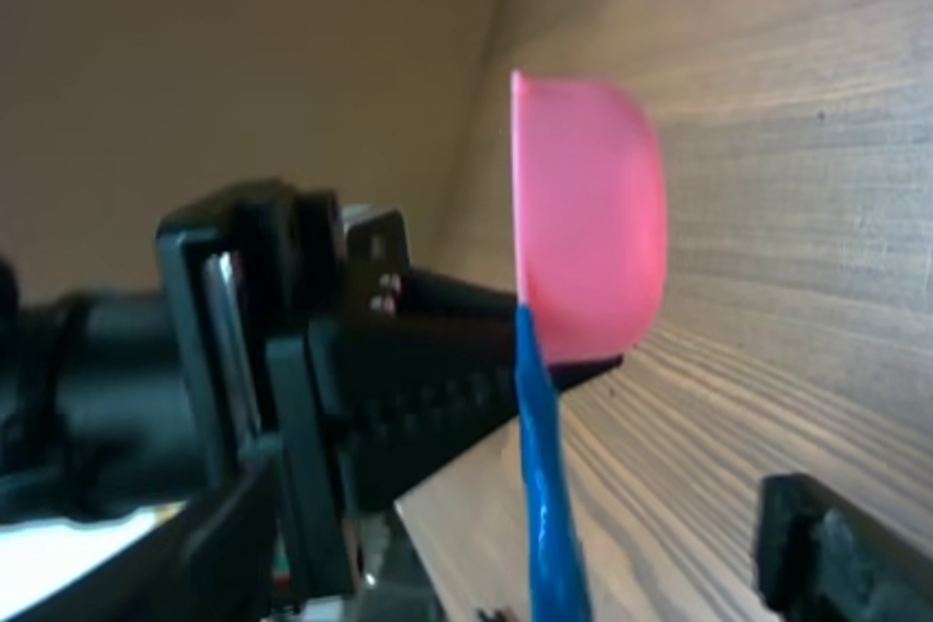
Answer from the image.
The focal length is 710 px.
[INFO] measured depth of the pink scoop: 0.15 metres
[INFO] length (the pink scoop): 0.06 metres
